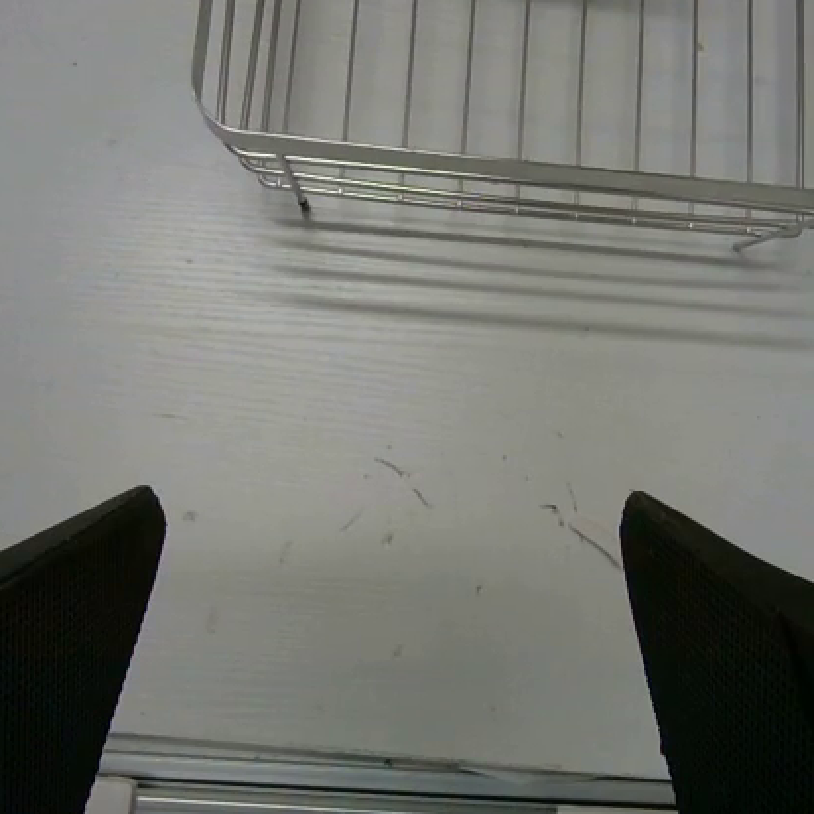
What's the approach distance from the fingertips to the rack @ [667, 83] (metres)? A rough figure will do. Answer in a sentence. In the gripper's forward direction, the gap from the tips to the rack @ [667, 83] measures 0.33 m.
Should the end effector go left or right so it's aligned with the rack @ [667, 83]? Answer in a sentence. Aligning the TCP with the rack @ [667, 83] requires a shift to the right.
